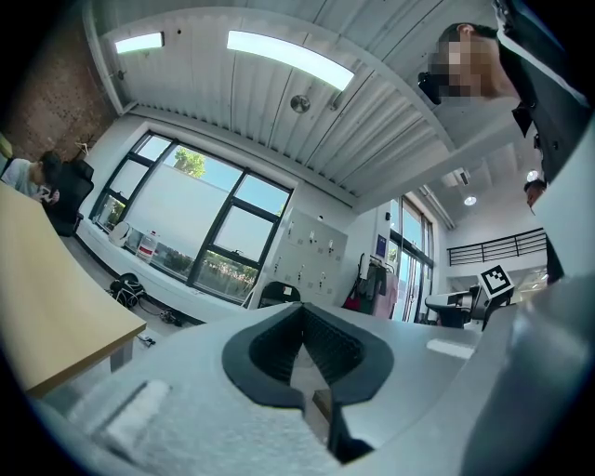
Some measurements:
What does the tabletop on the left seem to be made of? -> Light-coloured wood
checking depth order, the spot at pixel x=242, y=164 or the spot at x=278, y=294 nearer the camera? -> The spot at x=278, y=294.
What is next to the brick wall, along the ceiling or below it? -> A seated person and a black chair are below the brick wall.
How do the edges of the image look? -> Dark and curved, like a fisheye view
